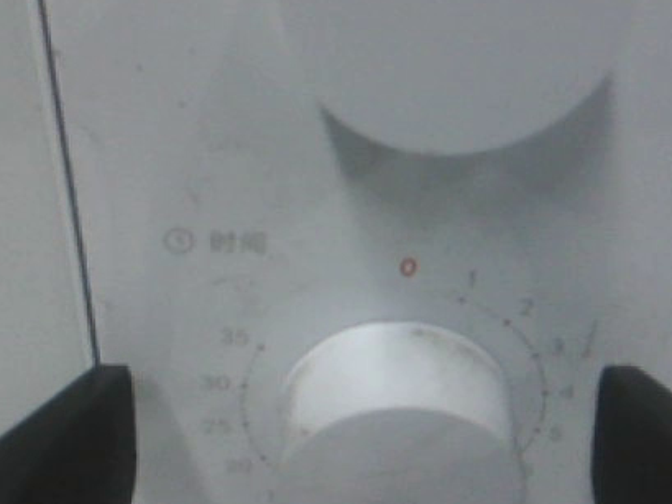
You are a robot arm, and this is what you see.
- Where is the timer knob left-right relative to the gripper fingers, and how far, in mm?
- 4 millimeters right, more or less.
